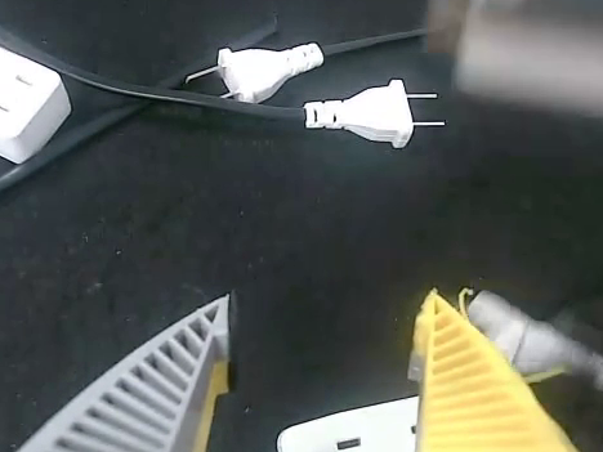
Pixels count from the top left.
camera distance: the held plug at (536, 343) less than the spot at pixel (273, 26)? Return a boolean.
true
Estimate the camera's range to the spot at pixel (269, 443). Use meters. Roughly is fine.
0.17 m
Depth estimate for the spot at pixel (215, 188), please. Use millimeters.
202 mm
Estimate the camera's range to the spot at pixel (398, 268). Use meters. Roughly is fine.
0.20 m
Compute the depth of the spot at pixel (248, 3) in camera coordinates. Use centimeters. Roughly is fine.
24 cm
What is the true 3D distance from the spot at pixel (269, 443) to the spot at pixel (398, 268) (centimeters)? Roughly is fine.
7 cm
